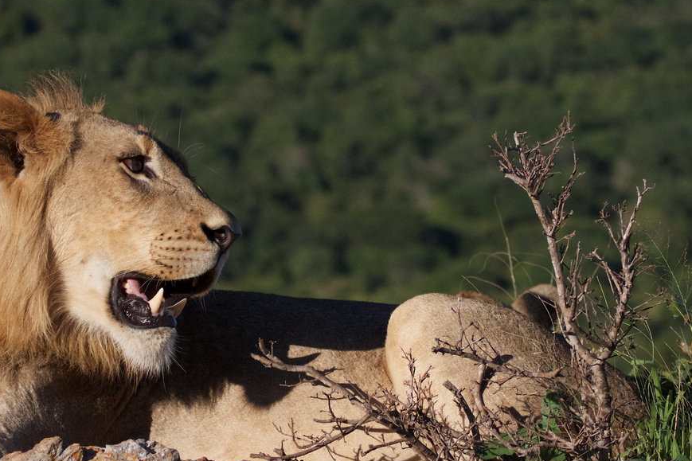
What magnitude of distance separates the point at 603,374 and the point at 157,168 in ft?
8.15

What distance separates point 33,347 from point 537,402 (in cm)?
171

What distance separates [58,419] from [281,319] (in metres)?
1.64

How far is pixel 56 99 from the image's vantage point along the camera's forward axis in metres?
9.95

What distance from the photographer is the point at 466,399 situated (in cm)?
863

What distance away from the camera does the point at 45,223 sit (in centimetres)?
913

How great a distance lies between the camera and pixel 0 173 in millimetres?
9060

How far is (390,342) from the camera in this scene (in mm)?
9539

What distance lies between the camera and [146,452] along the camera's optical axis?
6350 mm

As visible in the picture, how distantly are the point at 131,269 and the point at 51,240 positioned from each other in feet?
1.10

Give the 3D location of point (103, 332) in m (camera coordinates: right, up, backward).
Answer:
(-0.83, -0.35, -9.05)

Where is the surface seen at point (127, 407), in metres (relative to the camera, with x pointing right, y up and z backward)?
(-0.79, -0.64, -9.48)

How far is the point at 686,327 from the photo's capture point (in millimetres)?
9343

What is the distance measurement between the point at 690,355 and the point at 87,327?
7.07 ft

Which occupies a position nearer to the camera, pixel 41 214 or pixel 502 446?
pixel 502 446

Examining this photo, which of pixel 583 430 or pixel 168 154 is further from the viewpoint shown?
pixel 168 154

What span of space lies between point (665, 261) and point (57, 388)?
2.10 metres

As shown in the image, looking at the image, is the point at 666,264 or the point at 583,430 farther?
the point at 666,264

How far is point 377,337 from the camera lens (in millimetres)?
10210

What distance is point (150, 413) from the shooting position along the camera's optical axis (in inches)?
377

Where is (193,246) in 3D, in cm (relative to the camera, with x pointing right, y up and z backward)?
(-51, -5, -888)
